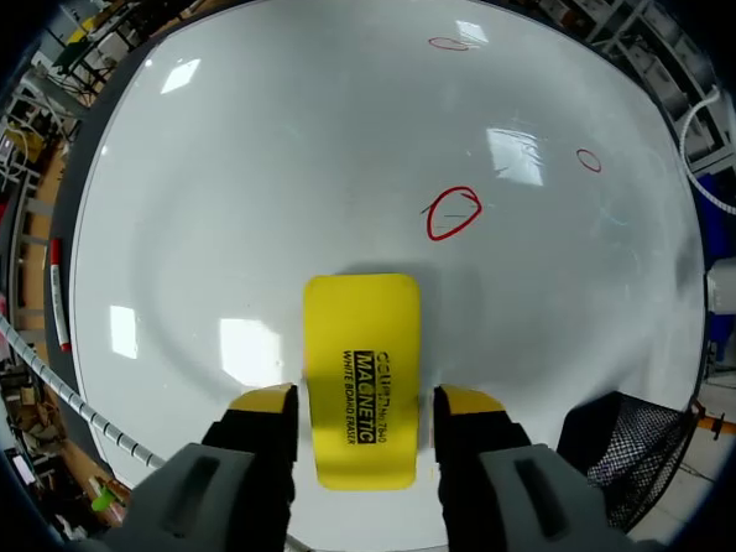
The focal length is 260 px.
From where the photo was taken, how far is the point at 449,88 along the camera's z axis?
146 millimetres

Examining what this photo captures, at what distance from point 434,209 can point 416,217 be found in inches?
0.46

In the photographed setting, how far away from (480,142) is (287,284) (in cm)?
14.6

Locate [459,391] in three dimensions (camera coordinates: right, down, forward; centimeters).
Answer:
(3.7, 4.6, 9.2)

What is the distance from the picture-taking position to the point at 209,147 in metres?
0.14

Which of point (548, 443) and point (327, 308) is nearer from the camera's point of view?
point (327, 308)

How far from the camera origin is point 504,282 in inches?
5.26

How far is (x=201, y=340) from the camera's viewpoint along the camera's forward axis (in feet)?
0.43

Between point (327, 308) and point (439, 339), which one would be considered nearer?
point (327, 308)

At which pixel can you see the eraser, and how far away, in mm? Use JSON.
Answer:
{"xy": [363, 358], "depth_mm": 95}

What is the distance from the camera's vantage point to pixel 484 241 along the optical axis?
136 millimetres

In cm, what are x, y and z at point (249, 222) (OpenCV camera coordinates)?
(-6.8, -3.1, 13.6)

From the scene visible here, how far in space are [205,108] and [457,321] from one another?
0.23 metres

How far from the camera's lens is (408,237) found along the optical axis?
136 millimetres

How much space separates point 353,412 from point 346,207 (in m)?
0.10

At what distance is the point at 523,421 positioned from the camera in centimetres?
12.6

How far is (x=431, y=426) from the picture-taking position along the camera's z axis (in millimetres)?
127
